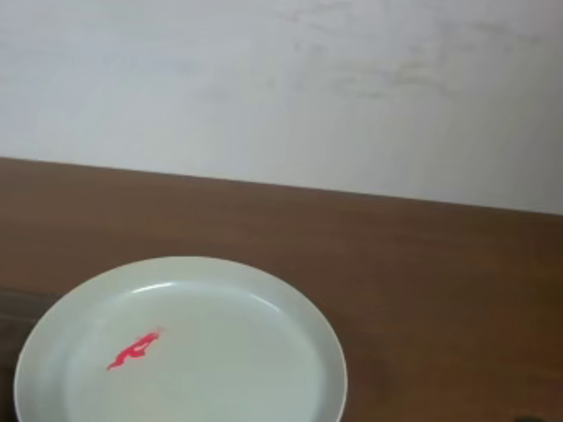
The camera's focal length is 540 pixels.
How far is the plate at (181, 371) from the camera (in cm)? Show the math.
Physical size ≈ 18.6 cm
Edges: (15, 386), (345, 386)
Apparent size = 345 - 15 = 330 px
Depth = focal length · physical size / apparent size = 540 · 18.6 / 330 = 30.4 cm
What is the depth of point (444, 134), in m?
0.590
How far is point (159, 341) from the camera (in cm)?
34.8
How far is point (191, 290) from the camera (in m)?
0.383
